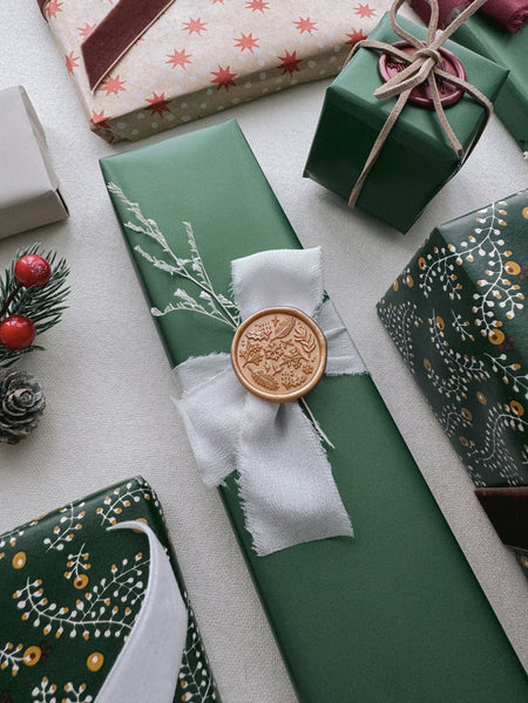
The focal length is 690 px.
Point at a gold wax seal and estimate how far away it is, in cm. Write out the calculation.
Pixel: (278, 354)
Edges: (231, 356), (325, 352)
Span in pixels = sqrt((325 - 231)^2 + (356 - 352)^2) = 94 px
Real span: about 2.9 cm
Depth = focal length * real span / span in pixels = 690 * 2.9 / 94 = 21.3 cm
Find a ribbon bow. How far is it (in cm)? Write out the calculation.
Pixel: (269, 427)
Edges: (269, 251), (271, 551)
Span in pixels = sqrt((271 - 269)^2 + (551 - 251)^2) = 300 px
Real span: about 9.2 cm
Depth = focal length * real span / span in pixels = 690 * 9.2 / 300 = 21.2 cm
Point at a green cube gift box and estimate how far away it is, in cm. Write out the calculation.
Pixel: (407, 138)
Edges: (332, 190), (480, 56)
Span in pixels = sqrt((480 - 332)^2 + (190 - 56)^2) = 200 px
Real span: about 6.7 cm
Depth = focal length * real span / span in pixels = 690 * 6.7 / 200 = 23.1 cm
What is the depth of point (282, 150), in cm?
29.0
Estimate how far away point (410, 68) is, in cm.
22.0
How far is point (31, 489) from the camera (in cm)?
24.3
